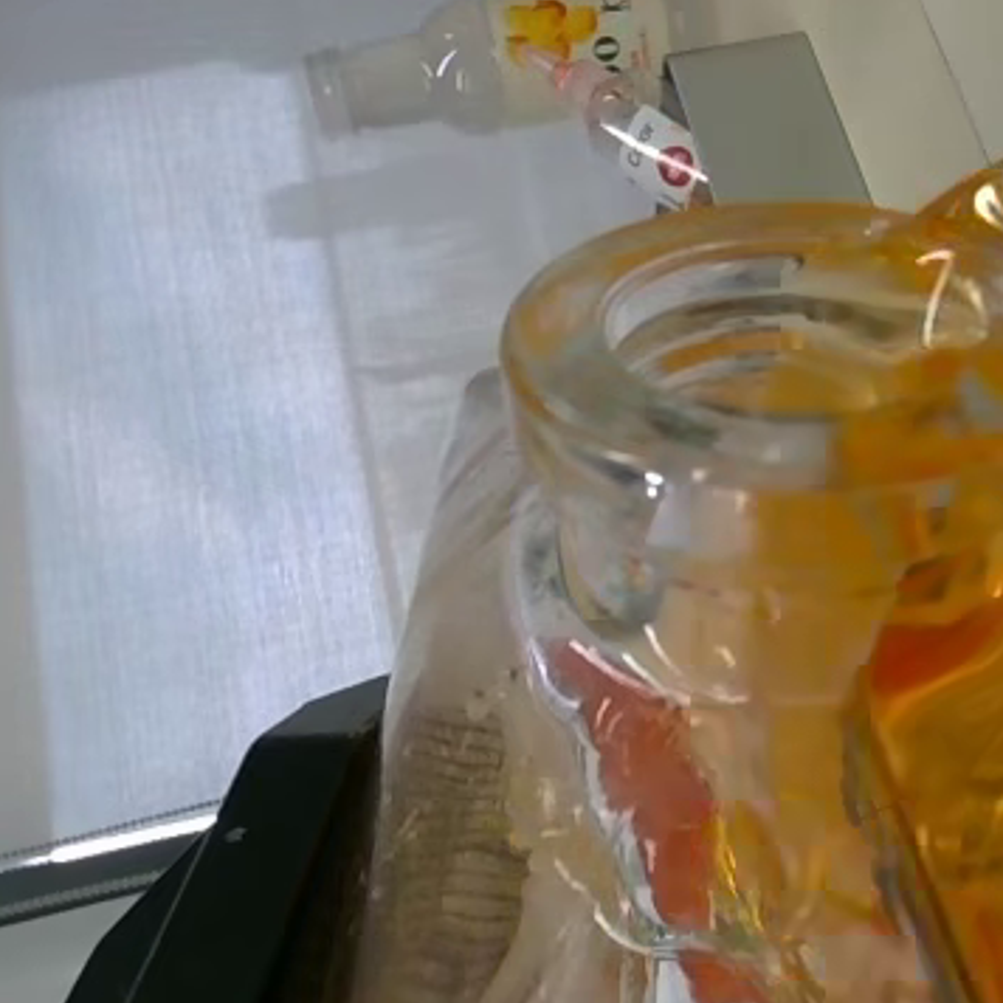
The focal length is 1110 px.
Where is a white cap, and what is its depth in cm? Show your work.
Pixel: (373, 83)
Opposite edges: (312, 95), (429, 76)
Span in the image = sqrt((429 - 312)^2 + (95 - 76)^2) = 119 px
Actual span ≈ 5.8 cm
Depth = focal length * actual span / span in the image = 1110 * 5.8 / 119 = 54.1 cm
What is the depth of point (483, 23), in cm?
52.1
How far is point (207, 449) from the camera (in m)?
0.668
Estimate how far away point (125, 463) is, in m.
0.664
